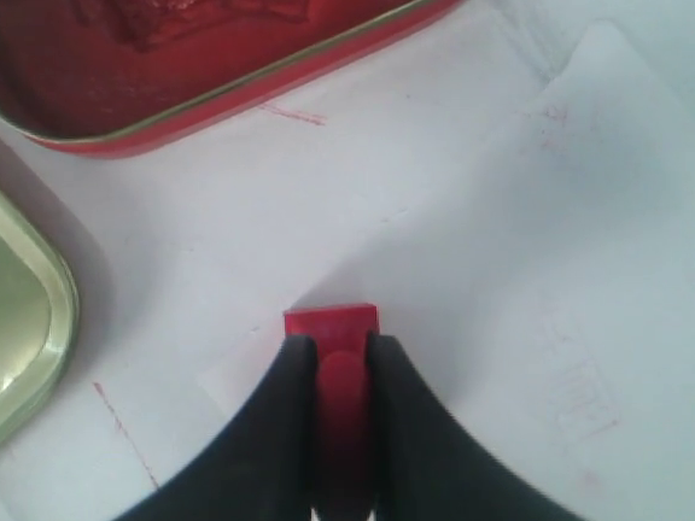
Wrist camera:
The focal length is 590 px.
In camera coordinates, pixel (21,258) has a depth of 14.5 centimetres.
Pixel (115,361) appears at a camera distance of 14.8 centimetres.
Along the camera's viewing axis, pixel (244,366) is 15.1 centimetres out.
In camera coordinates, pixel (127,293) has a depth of 14.9 centimetres.
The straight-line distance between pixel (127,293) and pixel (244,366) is 3.4 centimetres.
